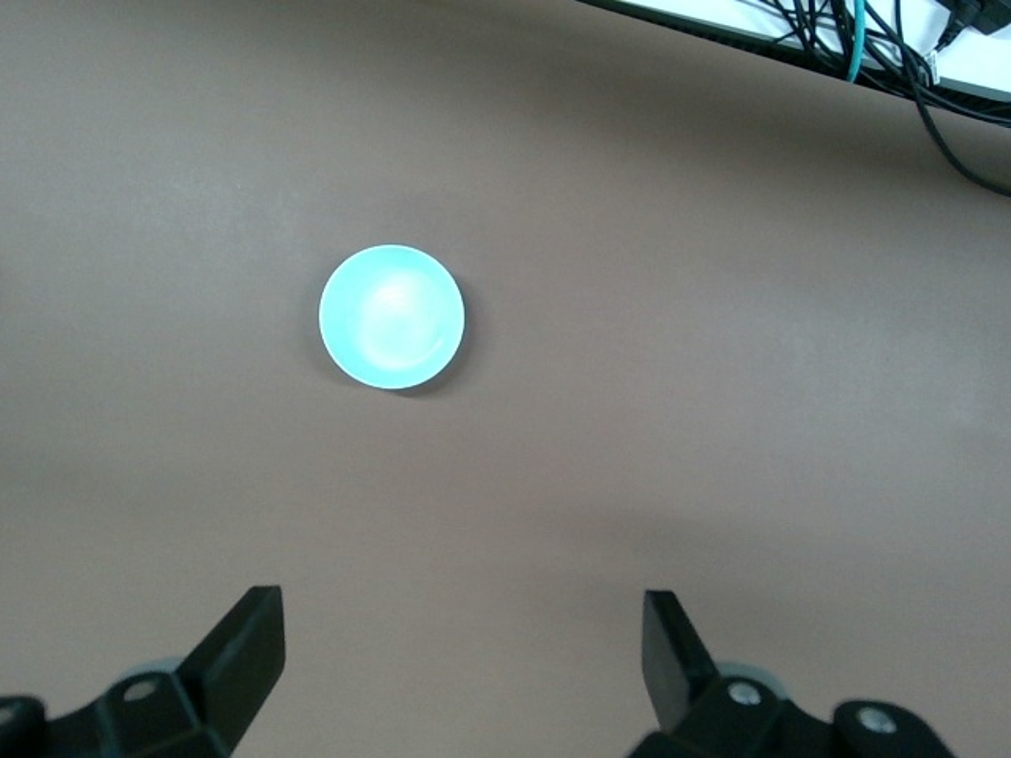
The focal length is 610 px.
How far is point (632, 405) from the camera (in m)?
0.57
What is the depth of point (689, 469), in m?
0.57
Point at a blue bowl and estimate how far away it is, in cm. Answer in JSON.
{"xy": [392, 316], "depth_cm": 54.1}
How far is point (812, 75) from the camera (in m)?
0.56
